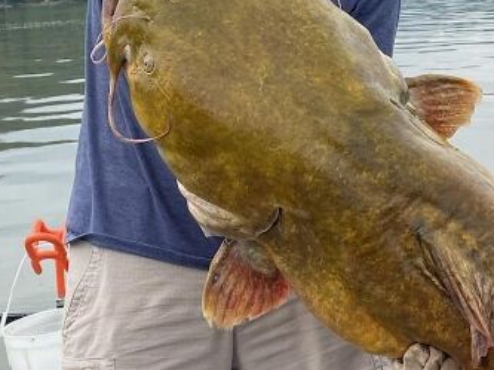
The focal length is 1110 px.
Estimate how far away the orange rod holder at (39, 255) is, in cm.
344.7
